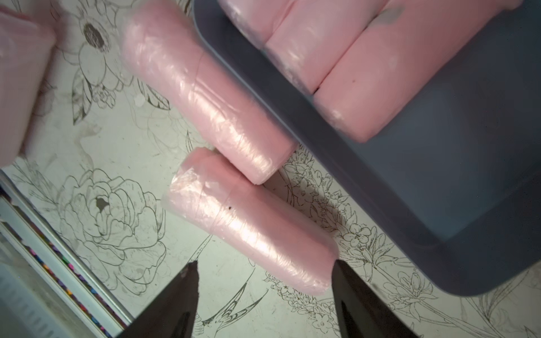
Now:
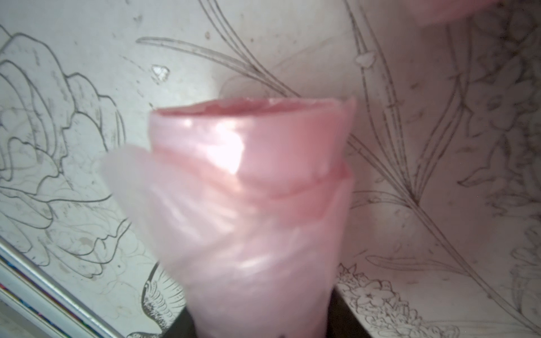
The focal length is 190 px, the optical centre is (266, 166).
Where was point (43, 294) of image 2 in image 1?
[108, 310]
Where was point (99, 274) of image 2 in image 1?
[144, 291]
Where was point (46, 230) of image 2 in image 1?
[119, 266]
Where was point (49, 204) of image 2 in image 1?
[124, 250]
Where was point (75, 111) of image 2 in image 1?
[145, 206]
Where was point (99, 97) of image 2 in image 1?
[156, 200]
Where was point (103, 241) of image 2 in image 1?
[149, 269]
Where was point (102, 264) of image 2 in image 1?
[146, 285]
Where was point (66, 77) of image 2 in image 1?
[143, 193]
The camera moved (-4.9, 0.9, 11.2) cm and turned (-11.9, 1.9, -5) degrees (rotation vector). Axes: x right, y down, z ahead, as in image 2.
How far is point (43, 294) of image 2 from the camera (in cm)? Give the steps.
Match in image 1: (108, 310)
Lens distortion: small, but non-square pixels can throw off triangulation
Depth by eye ≈ 13.5 cm
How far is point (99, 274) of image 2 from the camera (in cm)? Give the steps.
Match in image 1: (144, 291)
Lens distortion: small, but non-square pixels can throw off triangulation
Depth by eye ≈ 12.1 cm
